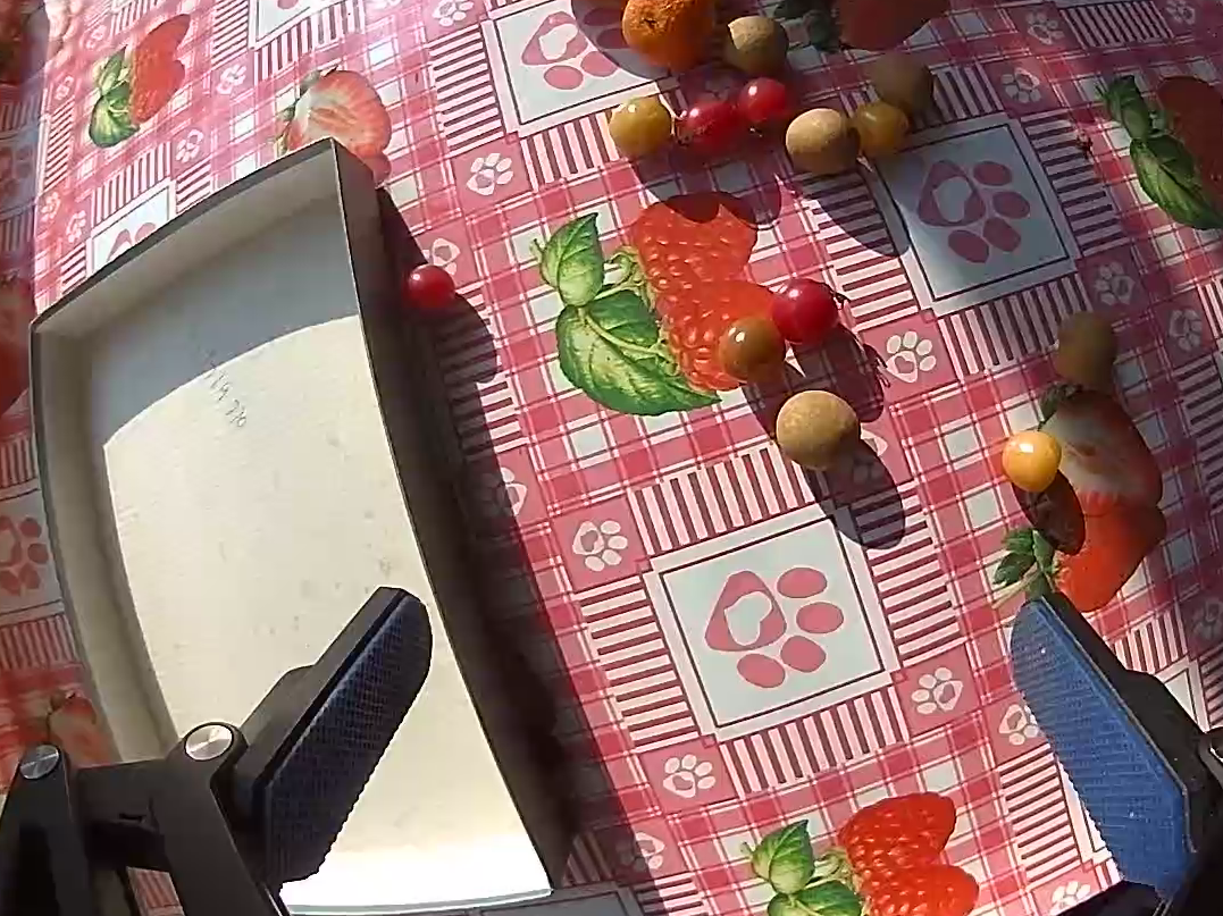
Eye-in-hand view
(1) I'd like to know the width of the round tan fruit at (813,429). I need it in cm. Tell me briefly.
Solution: Close to 2.5 cm.
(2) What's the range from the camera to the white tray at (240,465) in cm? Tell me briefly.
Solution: Around 23.6 cm.
